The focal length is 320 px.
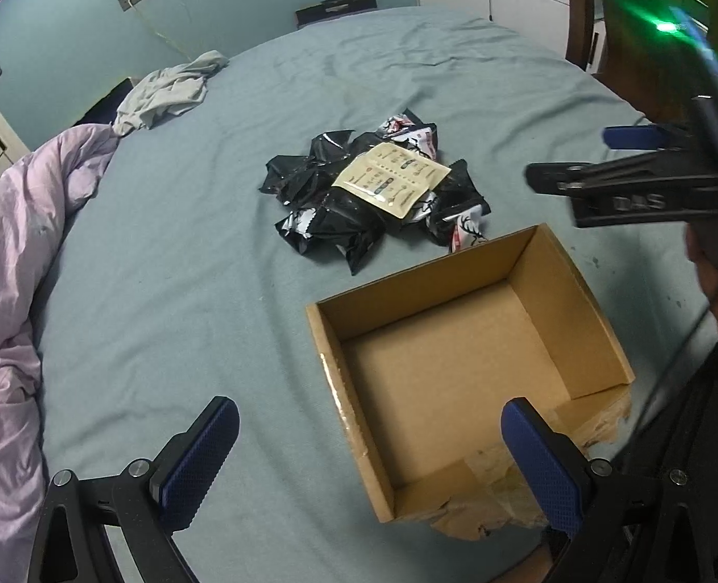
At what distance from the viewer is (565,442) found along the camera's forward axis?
0.236 feet

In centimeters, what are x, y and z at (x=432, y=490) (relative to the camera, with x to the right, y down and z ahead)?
(4.3, 12.0, 16.2)

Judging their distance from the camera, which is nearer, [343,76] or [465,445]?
[465,445]

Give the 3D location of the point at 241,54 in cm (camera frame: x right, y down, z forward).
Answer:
(-33.4, -66.7, 67.2)

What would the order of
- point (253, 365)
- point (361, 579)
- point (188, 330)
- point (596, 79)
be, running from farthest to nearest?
1. point (596, 79)
2. point (188, 330)
3. point (253, 365)
4. point (361, 579)

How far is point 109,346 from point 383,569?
366 mm

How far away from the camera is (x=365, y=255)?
0.948ft

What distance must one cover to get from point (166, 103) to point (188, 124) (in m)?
0.111

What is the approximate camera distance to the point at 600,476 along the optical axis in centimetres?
5.5

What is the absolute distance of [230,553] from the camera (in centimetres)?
18.2

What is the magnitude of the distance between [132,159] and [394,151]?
55.9cm

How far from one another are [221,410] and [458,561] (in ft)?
0.676

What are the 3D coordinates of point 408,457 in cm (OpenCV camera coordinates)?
(3.5, 12.0, 20.8)

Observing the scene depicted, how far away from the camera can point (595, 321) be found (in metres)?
0.166

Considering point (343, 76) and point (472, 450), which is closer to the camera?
point (472, 450)

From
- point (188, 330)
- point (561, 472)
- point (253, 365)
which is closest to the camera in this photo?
point (561, 472)

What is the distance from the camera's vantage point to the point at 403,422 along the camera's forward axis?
0.220 m

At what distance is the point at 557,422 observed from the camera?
17.1 cm

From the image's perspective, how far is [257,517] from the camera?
19.6cm

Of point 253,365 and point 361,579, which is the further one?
point 253,365

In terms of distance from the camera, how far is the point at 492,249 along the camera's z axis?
0.680ft

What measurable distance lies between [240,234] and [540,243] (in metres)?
0.285

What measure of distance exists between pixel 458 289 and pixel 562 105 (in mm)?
383
